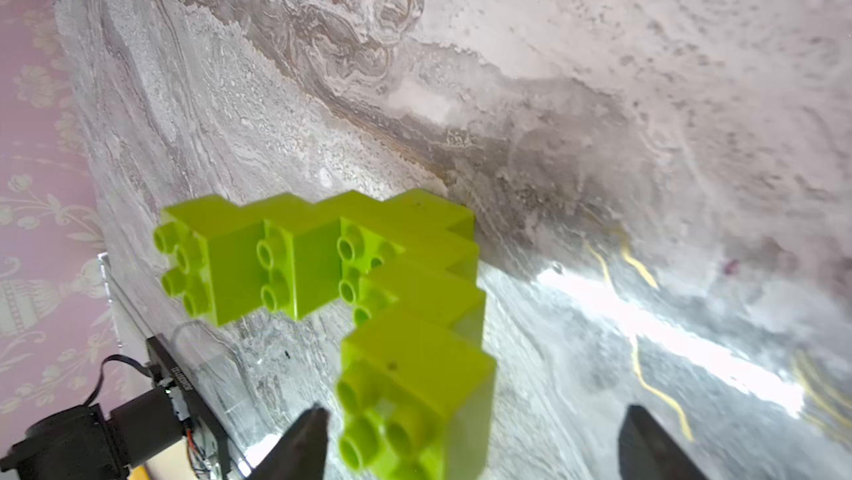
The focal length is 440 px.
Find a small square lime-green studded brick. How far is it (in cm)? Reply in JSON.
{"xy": [415, 387], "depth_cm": 9.7}
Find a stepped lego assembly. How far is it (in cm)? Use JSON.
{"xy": [283, 252], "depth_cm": 14.8}
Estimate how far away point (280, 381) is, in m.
0.33
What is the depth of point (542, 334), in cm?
16.4
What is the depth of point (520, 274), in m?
0.16
